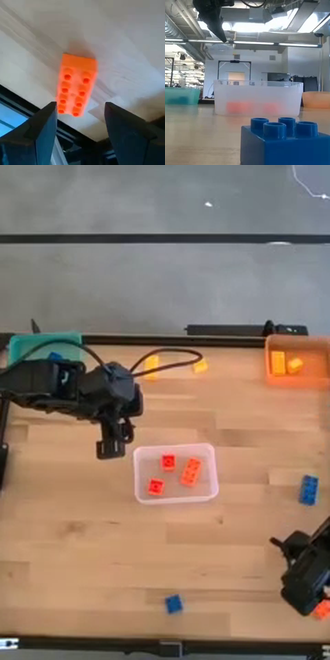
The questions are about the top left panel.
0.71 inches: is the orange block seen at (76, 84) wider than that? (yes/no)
Yes
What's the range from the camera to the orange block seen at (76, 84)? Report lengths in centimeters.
14.7 centimeters
